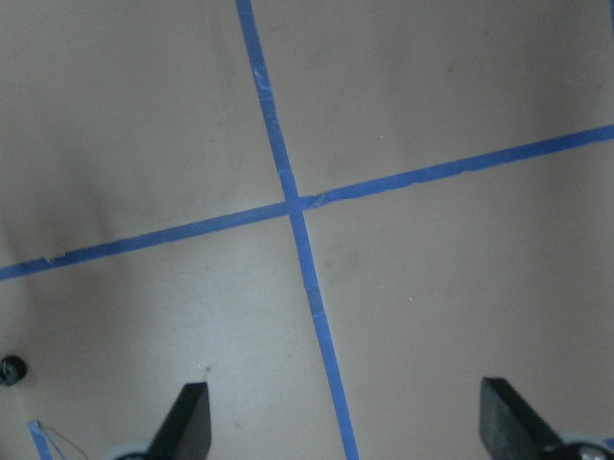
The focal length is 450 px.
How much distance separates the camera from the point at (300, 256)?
~33 cm
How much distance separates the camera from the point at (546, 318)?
~33 cm
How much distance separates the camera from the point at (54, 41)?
~30 cm
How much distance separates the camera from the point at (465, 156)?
~31 cm
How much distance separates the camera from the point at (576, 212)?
~32 cm
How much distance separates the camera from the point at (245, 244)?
~33 cm
